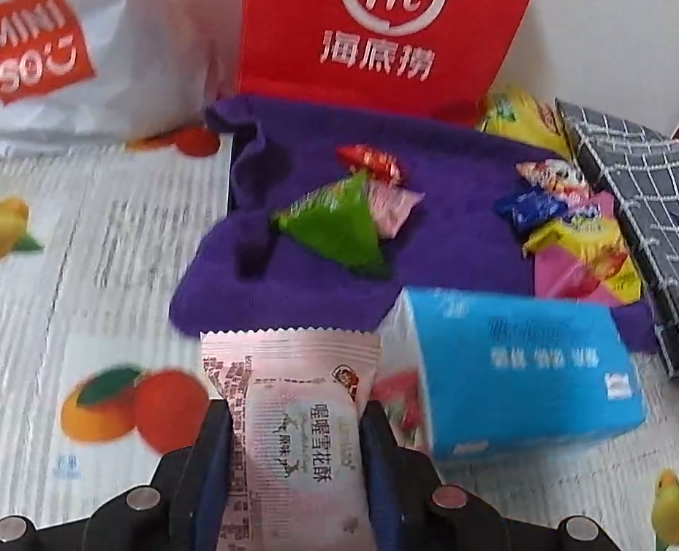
Depth-wise, which is further back, the tissue pack at x=521, y=370 or the pink packet at x=294, y=443? Answer in a sentence.
Answer: I'd go with the tissue pack.
Along the viewing direction, how far away is point x=605, y=265? Answer in a sentence.
Answer: I'd estimate 0.306 m.
Need depth of point x=167, y=312 from the camera. Answer in a sentence.
Answer: I'd say 0.252 m.
Depth order question: does point x=589, y=203 come after point x=220, y=87 going away from the camera? Return a boolean.
Answer: False
At what distance from the camera does point x=319, y=444 appear? Tell me briefly.
Answer: Roughly 0.102 m.
What's the distance to point x=101, y=93 from the camera position? Tell me briefly.
Answer: Roughly 0.283 m.
Find the distance between point x=80, y=502 and the camera. Tell me briefly.
Answer: Maybe 0.172 m.
